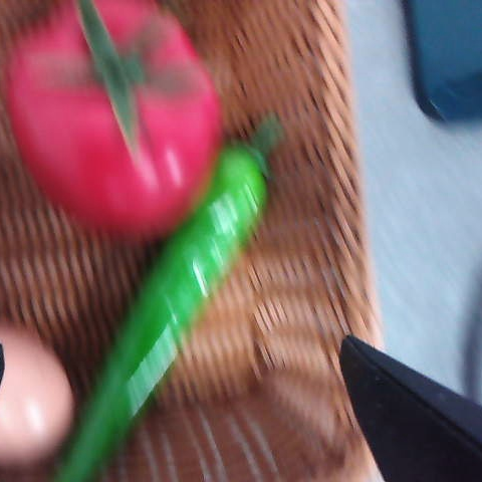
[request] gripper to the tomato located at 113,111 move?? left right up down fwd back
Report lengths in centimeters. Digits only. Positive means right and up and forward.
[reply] (-2.0, +5.9, +4.4)
